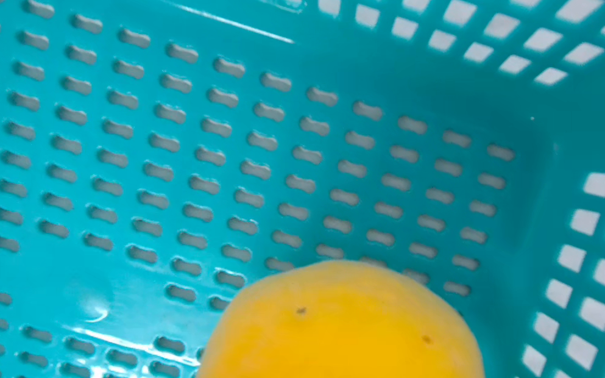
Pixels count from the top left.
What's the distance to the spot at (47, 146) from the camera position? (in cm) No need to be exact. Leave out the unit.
14
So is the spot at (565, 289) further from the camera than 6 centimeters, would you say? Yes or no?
yes
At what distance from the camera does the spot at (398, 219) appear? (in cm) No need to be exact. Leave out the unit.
14
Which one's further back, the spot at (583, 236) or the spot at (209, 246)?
spot at (209, 246)
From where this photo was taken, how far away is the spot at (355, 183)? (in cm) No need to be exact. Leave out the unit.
14
